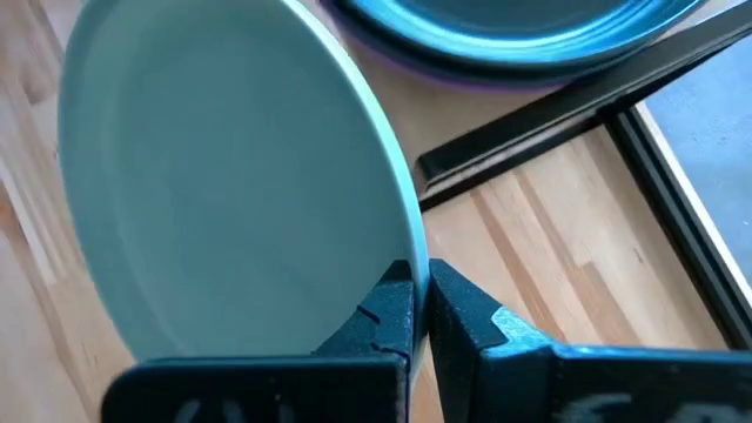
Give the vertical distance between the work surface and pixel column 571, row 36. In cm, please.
19.2

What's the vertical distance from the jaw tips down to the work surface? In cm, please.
21.7

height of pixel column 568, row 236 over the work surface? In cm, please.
0.0

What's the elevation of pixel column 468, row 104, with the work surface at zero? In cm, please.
15.8

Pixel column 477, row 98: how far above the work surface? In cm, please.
16.1

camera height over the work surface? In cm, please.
32.7

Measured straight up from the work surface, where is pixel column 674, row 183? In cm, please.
1.6

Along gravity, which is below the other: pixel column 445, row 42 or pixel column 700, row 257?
pixel column 700, row 257

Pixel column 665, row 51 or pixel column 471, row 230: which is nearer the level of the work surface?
pixel column 471, row 230

